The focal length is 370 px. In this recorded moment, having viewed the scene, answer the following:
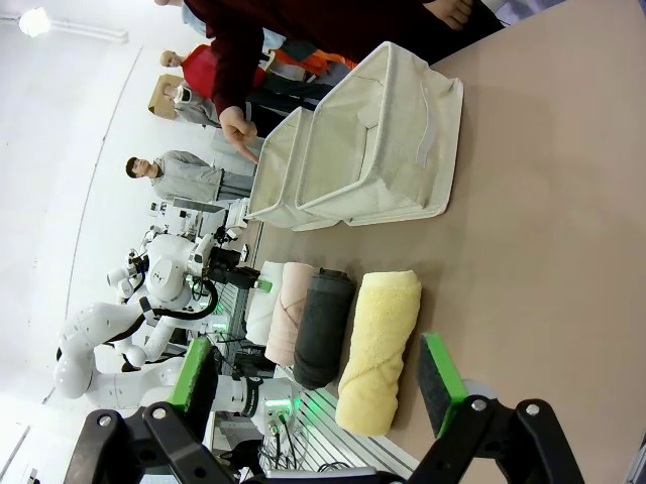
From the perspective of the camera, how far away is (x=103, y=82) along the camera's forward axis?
3699mm

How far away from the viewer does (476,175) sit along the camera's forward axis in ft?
1.44

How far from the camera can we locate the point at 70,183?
3576 mm

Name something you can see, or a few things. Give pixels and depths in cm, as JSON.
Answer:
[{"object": "yellow towel", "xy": [380, 348], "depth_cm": 43.8}]

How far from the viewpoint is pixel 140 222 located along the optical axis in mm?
3934

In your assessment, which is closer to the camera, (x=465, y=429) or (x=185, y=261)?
(x=465, y=429)

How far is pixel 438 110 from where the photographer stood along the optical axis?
1.573 ft

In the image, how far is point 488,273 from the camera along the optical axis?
15.49 inches

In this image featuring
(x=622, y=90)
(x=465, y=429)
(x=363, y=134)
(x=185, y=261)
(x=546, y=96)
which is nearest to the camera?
(x=465, y=429)

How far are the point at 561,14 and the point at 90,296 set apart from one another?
4570 mm

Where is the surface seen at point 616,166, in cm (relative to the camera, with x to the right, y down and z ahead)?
(27.5, -7.8, 26.1)

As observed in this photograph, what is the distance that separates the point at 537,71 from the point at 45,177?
4.76 m

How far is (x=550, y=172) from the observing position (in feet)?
1.10

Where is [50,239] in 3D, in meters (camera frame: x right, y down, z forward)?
(-3.198, -0.116, 3.476)

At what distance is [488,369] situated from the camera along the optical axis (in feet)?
1.17

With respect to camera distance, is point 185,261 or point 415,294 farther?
point 185,261

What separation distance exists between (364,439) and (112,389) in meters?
0.67

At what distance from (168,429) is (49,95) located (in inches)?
201.70
